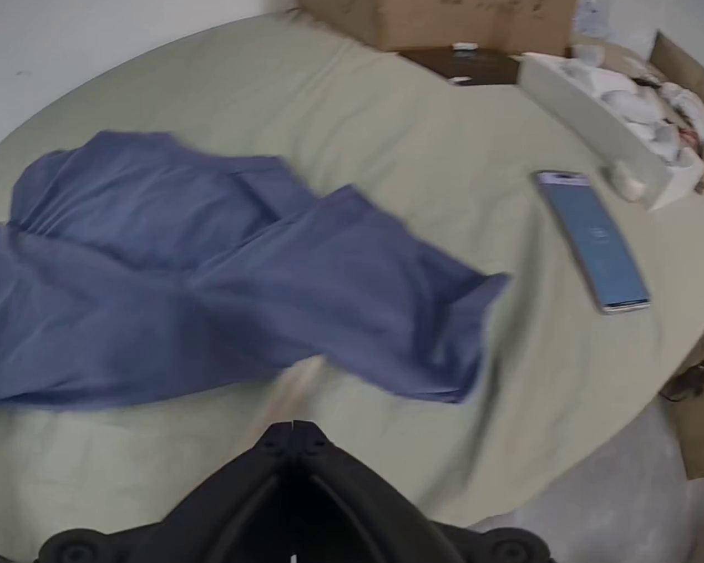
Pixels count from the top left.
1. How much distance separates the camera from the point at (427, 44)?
That's 0.483 meters.
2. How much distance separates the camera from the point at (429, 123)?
That's 0.323 meters.
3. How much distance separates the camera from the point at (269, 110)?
That's 0.346 meters.
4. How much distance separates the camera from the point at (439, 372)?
That's 0.180 meters.
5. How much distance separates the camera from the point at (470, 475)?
That's 0.148 meters.
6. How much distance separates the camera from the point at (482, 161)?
That's 0.289 meters.
